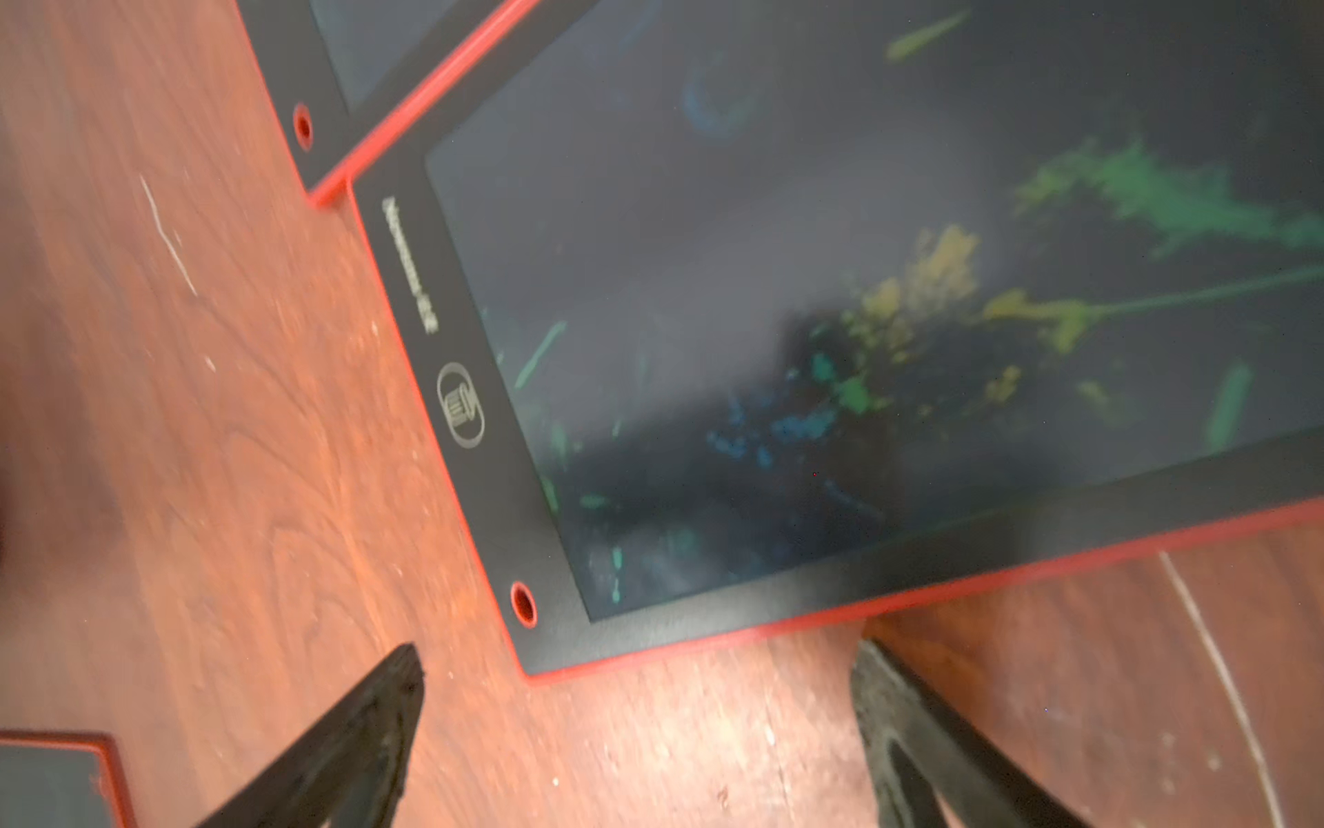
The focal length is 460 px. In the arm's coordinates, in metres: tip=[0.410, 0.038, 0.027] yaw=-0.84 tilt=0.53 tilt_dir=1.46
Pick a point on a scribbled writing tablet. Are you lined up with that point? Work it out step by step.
Scribbled writing tablet: pixel (788, 287)
Spot straight below the gripper: (666, 641)
Gap right in the picture ≈ 0.024 m
Gap up in the picture ≈ 0.074 m
Picture right, in the arm's axes = (cos(yaw), sin(yaw)) = (cos(-0.84), sin(-0.84)) = (0.667, -0.745)
Picture up, in the arm's axes = (-sin(yaw), cos(yaw)) = (0.745, 0.667)
Move = gap right × picture right + gap up × picture up = 0.024 × (0.667, -0.745) + 0.074 × (0.745, 0.667) = (0.071, 0.031) m
New position = tip + move = (0.410, 0.038) + (0.071, 0.031) = (0.481, 0.069) m
Length of the move = √(0.071² + 0.031²) = 0.077 m
Lined up (within 0.02 m)? 0.077 ≥ 0.02, so no
